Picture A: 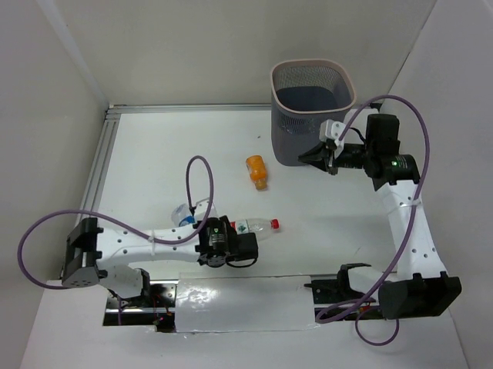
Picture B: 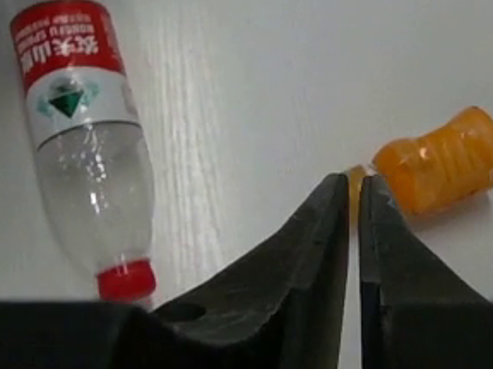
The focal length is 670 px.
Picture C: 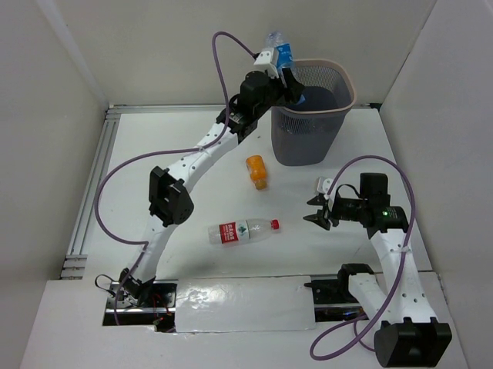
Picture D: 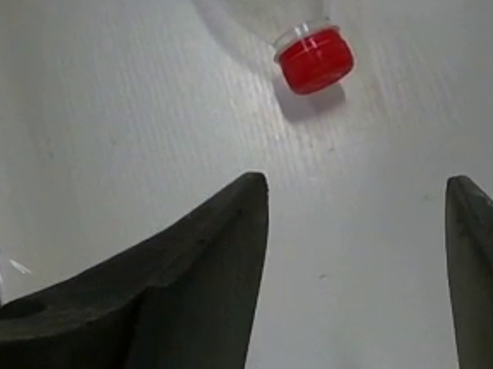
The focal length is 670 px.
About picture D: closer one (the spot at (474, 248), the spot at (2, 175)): the spot at (474, 248)
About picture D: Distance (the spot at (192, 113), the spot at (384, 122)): 92 mm
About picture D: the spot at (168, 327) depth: 90 mm
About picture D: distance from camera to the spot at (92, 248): 323 mm
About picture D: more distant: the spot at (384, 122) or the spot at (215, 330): the spot at (384, 122)
